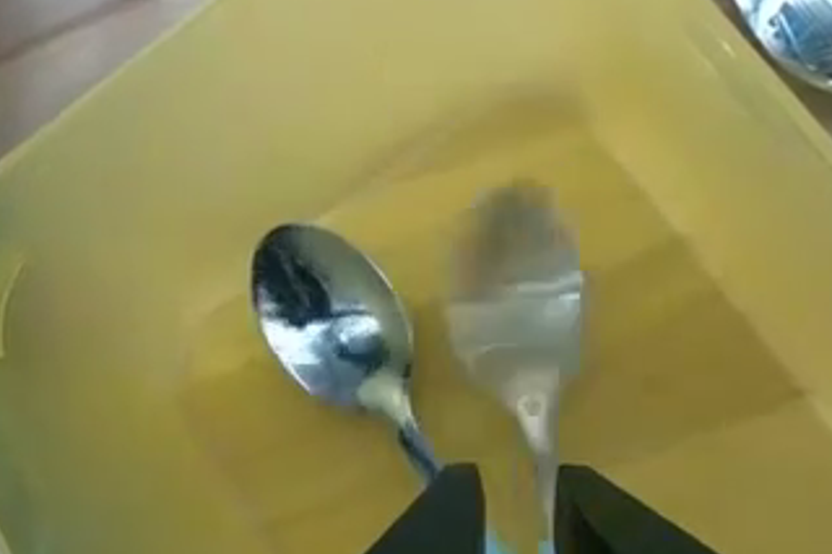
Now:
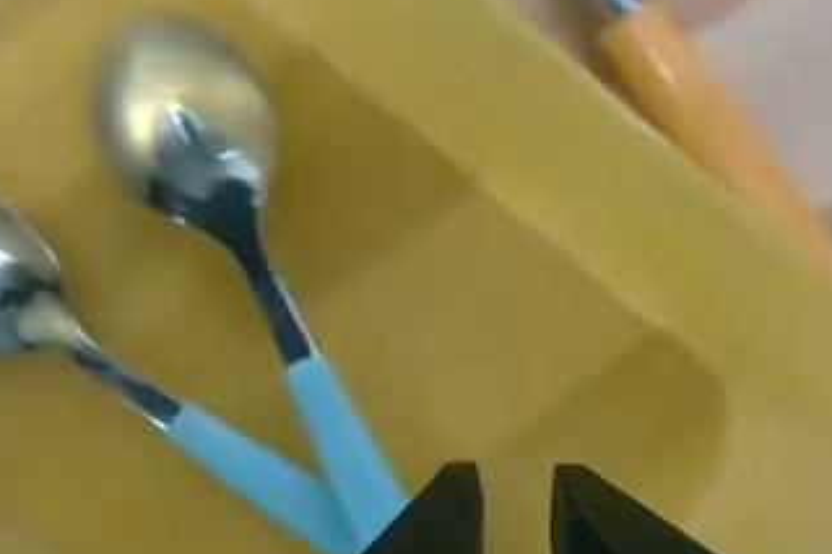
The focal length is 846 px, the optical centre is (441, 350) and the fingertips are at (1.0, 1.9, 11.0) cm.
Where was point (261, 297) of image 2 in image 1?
[536, 453]
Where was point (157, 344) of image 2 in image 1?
[464, 453]
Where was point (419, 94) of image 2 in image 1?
[770, 303]
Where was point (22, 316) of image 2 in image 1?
[366, 380]
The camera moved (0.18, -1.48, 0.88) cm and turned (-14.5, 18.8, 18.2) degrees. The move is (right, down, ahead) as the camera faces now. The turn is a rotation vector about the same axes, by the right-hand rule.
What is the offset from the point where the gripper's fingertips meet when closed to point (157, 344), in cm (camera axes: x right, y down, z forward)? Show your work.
In image 1: (464, 453)
Lens distortion: small
With the camera's turn undone = (464, 453) rotated by (14.5, -18.8, -18.2) degrees = (180, 272)
Shift in y = 272 - 344 = -72 px
Pixels from centre = 272 - 350 = -78 px
Depth = (focal length × move down - pixels from centre × move ahead) / shift = (846 × (-1.48) - (-78) × 0.88) / (-72) = (-1252.08 - (-68.64)) / (-72) = -1183.44 / (-72) = 16.4 cm
Right of the camera = (x - centre x) × depth / focal length = (157 - 441) × 16.4 / 846 = -5.5 cm
Down from the camera = (y - centre y) × depth / focal length = (344 - 350) × 16.4 / 846 = -0.1 cm
From the fingertips = (right, down, depth) - fingertips = (-5.5, -0.1, 16.4) - (1.0, 1.9, 11.0) = (-6.5, -2.0, 5.4) cm
Would the fingertips close on that exact spot? no
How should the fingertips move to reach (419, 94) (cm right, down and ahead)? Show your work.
In image 1: (770, 303)
Lens distortion: small
With the camera's turn undone = (770, 303) rotated by (14.5, -18.8, -18.2) degrees = (426, 34)
Shift in y = 34 - 94 = -60 px
Pixels from centre = 34 - 350 = -316 px
Depth = (focal length × move down - pixels from centre × move ahead) / shift = (846 × (-1.48) - (-316) × 0.88) / (-60) = (-1252.08 - (-278.08)) / (-60) = -974 / (-60) = 16.2 cm
Right of the camera = (x - centre x) × depth / focal length = (419 - 441) × 16.2 / 846 = -0.4 cm
Down from the camera = (y - centre y) × depth / focal length = (94 - 350) × 16.2 / 846 = -4.9 cm
From the fingertips = (right, down, depth) - fingertips = (-0.4, -4.9, 16.2) - (1.0, 1.9, 11.0) = (-1.4, -6.8, 5.2) cm
Would the fingertips close on that exact spot? no
